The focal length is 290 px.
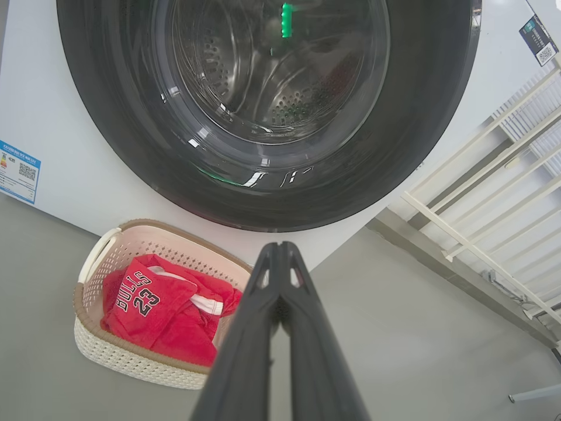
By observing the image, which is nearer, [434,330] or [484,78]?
[484,78]

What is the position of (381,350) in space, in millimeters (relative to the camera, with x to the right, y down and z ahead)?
(346, 479, 943)

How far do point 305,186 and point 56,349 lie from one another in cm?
47.4

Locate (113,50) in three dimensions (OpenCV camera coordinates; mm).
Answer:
(-211, -202, 362)

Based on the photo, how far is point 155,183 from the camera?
18.07 inches

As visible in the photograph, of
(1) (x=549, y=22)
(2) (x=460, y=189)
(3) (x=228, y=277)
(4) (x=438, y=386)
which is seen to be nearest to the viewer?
(1) (x=549, y=22)

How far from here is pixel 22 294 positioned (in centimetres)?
44.9

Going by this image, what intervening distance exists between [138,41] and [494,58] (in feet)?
1.579

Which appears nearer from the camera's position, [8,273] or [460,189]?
[8,273]

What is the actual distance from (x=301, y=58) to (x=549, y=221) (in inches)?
89.38

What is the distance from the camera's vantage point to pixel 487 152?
1.640m

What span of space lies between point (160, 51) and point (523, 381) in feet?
7.462

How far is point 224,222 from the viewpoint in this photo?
0.495 metres

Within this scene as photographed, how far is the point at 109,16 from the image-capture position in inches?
13.50

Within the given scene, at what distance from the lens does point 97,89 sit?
0.380m

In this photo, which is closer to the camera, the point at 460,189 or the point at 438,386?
the point at 438,386

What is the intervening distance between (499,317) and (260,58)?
8.332 ft

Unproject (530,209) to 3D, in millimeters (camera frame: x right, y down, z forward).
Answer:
(1607, -7, 1794)

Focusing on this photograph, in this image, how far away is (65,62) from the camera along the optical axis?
390 millimetres

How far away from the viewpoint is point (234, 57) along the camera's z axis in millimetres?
443

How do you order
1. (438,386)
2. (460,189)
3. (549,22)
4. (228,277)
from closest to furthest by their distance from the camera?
(549,22) < (228,277) < (438,386) < (460,189)

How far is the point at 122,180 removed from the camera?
0.498 metres

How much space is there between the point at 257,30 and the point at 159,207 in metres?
0.338
